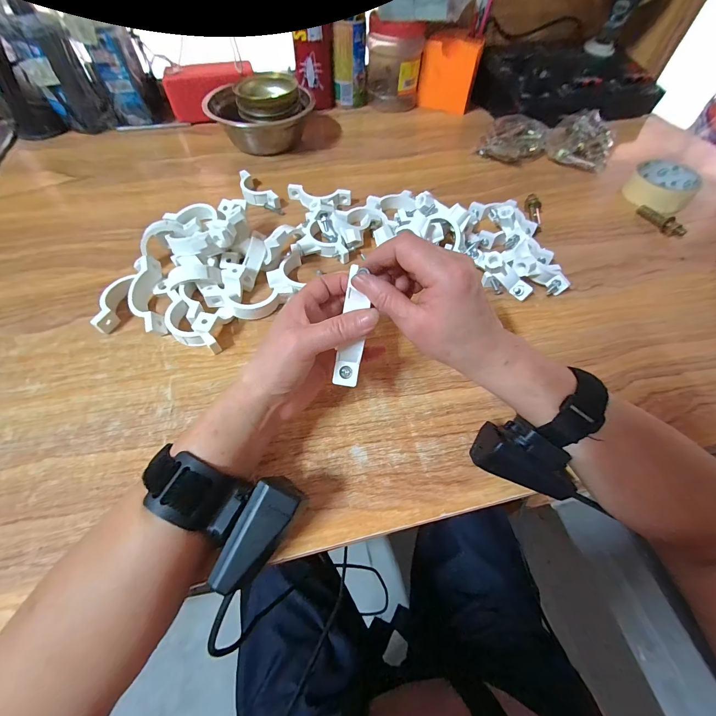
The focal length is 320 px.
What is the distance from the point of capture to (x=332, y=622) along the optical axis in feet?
1.376

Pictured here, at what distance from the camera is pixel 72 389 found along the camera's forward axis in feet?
0.983

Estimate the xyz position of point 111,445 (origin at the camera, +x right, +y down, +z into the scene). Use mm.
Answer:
(-208, 74, 274)

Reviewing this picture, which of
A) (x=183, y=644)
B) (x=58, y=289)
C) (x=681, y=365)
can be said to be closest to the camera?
(x=681, y=365)

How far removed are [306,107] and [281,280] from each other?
36.2 centimetres

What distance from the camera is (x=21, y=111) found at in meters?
0.533

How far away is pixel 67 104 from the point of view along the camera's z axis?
526 millimetres

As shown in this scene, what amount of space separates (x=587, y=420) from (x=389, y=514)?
0.504 feet

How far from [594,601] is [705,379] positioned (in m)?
0.864

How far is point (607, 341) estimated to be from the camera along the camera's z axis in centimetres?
33.7

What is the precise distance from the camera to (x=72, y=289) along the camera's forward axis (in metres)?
0.369

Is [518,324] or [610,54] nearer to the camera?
[518,324]

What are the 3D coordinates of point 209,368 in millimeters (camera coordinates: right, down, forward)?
(-143, 10, 313)

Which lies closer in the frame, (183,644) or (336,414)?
(336,414)

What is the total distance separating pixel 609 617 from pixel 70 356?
1245 millimetres

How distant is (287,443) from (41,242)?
425 mm

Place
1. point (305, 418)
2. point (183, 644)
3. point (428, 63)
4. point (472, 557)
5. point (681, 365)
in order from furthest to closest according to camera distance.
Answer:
1. point (183, 644)
2. point (428, 63)
3. point (472, 557)
4. point (681, 365)
5. point (305, 418)

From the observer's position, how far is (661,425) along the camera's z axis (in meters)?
0.231

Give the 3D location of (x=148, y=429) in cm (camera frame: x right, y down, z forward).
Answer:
(-18.1, 6.2, 28.1)

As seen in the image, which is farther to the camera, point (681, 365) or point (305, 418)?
point (681, 365)

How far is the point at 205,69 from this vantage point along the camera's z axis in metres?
0.538

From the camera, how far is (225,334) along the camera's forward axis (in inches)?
13.22

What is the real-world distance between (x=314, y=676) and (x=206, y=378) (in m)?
0.364
